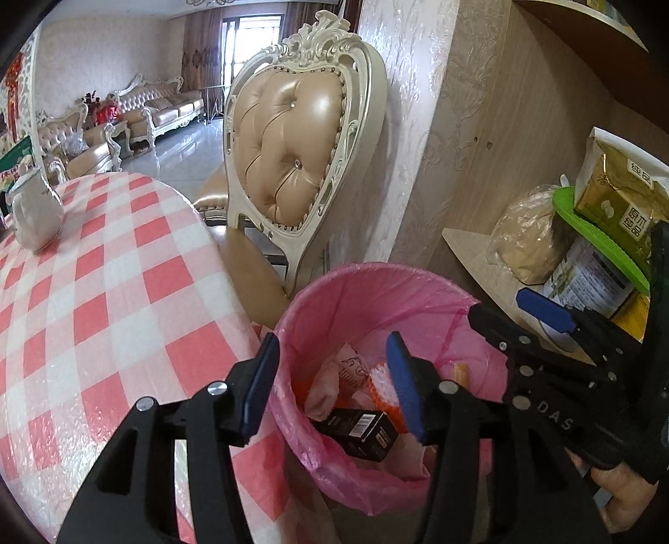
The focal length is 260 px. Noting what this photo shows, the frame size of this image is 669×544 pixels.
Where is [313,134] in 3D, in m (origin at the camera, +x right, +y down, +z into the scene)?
(-0.035, -0.244, 0.400)

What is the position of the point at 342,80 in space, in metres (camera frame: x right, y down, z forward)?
(0.016, -0.342, 0.358)

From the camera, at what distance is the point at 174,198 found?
0.366 m

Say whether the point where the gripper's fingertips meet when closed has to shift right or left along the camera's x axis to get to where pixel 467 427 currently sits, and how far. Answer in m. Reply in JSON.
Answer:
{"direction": "right", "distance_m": 0.038}

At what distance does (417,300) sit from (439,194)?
0.152m

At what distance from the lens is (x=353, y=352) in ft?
1.111

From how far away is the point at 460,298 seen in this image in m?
0.270

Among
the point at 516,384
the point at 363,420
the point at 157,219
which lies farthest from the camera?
the point at 157,219

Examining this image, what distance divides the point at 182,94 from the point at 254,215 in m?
5.087

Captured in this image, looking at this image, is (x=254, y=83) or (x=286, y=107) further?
(x=254, y=83)

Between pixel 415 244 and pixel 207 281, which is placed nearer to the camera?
pixel 207 281

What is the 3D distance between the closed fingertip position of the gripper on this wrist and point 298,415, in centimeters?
6.8

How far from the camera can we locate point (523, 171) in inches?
10.35

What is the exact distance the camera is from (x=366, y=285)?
0.956 ft

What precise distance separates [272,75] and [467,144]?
473mm

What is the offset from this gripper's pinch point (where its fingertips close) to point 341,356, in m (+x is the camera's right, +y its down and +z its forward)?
(0.010, 0.073, 0.197)

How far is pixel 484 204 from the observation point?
12.29 inches

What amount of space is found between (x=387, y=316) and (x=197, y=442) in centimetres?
30.3

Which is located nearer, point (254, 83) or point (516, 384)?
point (516, 384)

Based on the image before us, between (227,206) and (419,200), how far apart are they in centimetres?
64.5

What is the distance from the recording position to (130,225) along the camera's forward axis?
0.303m

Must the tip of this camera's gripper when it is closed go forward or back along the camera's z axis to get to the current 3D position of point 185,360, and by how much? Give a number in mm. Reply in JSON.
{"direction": "forward", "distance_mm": 54}

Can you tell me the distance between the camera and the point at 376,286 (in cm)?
29.7

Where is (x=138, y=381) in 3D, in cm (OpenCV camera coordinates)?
(-16.7, 9.1, 16.0)

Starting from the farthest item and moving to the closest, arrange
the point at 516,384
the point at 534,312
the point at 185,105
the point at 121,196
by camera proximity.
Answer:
the point at 185,105, the point at 121,196, the point at 534,312, the point at 516,384

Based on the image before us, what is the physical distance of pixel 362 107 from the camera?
0.324 meters

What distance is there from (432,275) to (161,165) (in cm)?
341.8
